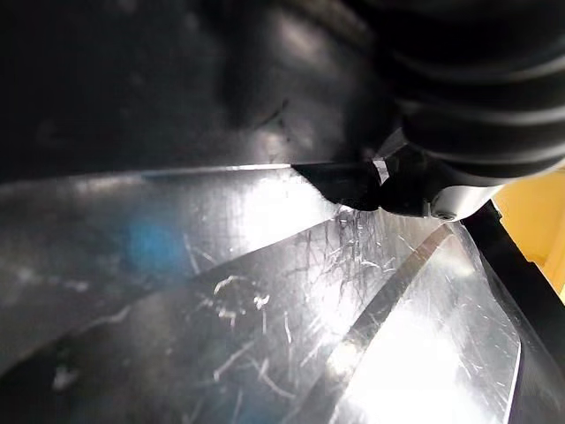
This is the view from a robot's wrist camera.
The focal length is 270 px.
Measured from the camera, the farther of the spot at column 380, row 216 and the spot at column 290, row 121 is the spot at column 380, row 216.
The depth at the spot at column 229, row 140 is 65 mm.
Of the spot at column 215, row 215 and the spot at column 336, row 197, the one with the larger depth is the spot at column 336, row 197.
The spot at column 355, row 162 sits 106 mm from the camera.
